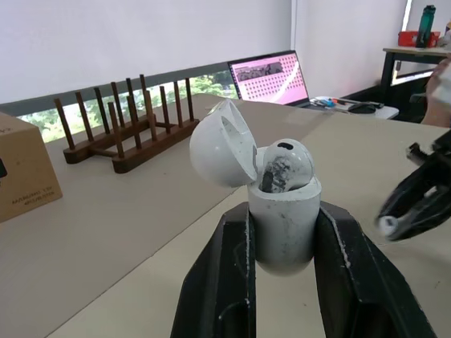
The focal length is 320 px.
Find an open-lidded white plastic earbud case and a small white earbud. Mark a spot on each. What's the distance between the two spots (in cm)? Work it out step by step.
Open-lidded white plastic earbud case: pixel (227, 158), depth ≈ 7.8 cm
Small white earbud: pixel (287, 160), depth ≈ 8.4 cm
Offset in the image plane ≈ 1.5 cm
Depth offset = 8.4 − 7.8 = 0.6 cm
Total distance = √(offset in the image plane² + depth offset²) = √(1.5² + 0.6²) = 1.6 cm
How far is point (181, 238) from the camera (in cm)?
30.4
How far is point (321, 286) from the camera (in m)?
0.082
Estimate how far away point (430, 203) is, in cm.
22.9
